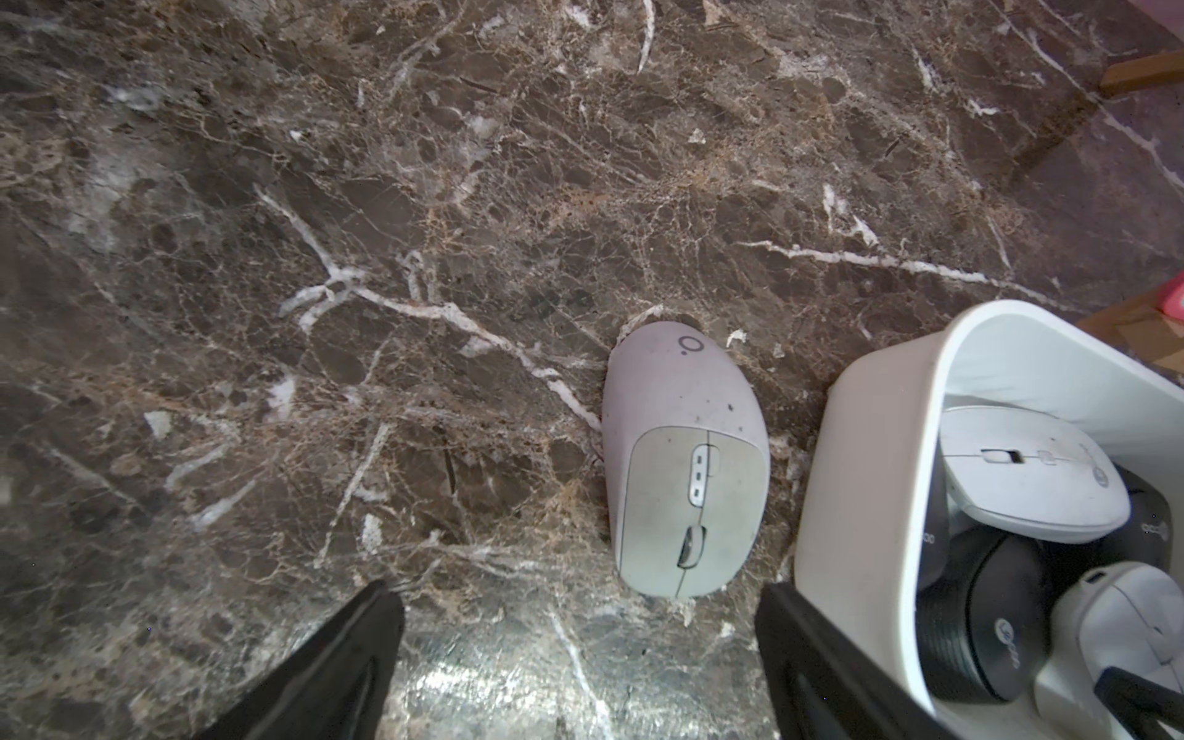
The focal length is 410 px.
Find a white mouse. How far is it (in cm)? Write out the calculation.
Pixel: (1033, 476)
Opposite edges: (1021, 533), (1046, 414)
Apparent span = √((1046 − 1021)² + (533 − 414)²) = 122 px
Physical span ≈ 6.1 cm
Depth = focal length × physical span / apparent span = 410 × 6.1 / 122 = 20.5 cm
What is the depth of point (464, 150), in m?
0.19
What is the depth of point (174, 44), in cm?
16.6
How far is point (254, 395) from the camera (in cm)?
15.6
